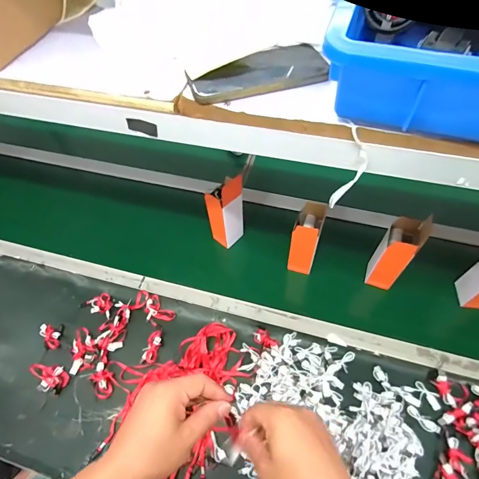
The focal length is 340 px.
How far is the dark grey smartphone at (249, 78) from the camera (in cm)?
38.6
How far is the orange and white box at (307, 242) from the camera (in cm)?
78.8
